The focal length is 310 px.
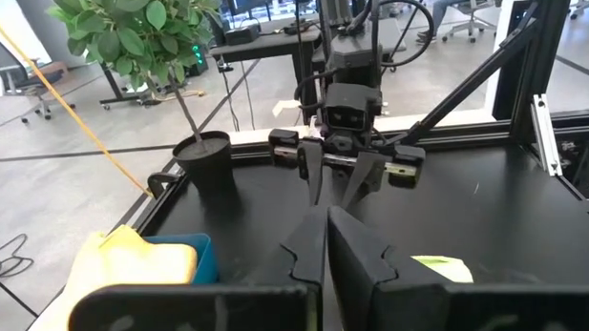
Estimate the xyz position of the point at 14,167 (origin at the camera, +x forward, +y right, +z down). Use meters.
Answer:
(2.760, -2.505, 0.017)

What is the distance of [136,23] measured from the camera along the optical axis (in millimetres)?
429

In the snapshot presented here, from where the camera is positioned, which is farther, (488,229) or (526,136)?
(526,136)

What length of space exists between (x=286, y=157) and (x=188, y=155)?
321mm

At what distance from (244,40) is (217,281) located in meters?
1.19

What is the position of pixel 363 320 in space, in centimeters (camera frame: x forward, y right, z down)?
(6.8, 1.5, 3.5)

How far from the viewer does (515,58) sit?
2.108ft

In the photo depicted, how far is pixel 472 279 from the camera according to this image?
37.8 cm

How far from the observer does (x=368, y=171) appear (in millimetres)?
336

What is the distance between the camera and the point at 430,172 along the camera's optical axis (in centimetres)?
60.6

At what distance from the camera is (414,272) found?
6.1cm

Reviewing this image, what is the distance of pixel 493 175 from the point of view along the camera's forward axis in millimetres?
563

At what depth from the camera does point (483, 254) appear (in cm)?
42.8

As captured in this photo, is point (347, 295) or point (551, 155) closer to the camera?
point (347, 295)

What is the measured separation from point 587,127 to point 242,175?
28.65 inches

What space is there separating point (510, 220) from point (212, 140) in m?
0.57

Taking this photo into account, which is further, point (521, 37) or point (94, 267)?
point (521, 37)

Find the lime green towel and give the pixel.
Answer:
[438,268]
